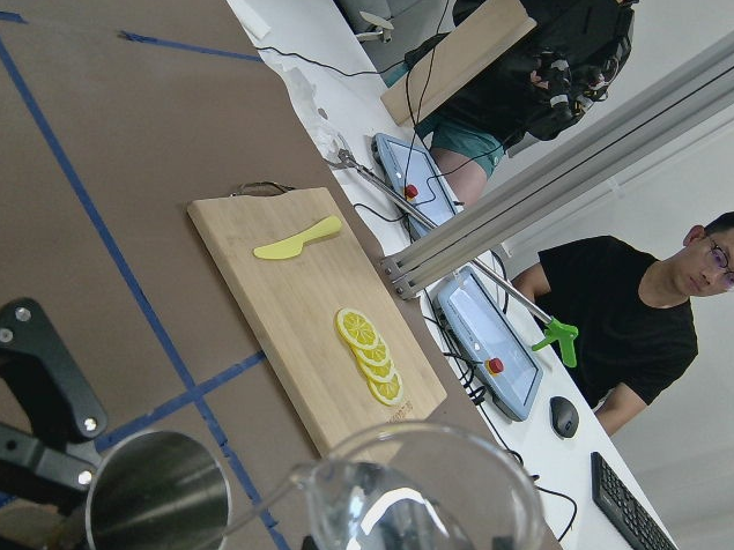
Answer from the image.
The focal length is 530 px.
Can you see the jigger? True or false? True.
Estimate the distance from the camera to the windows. No windows in view.
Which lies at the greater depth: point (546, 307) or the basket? No basket in view.
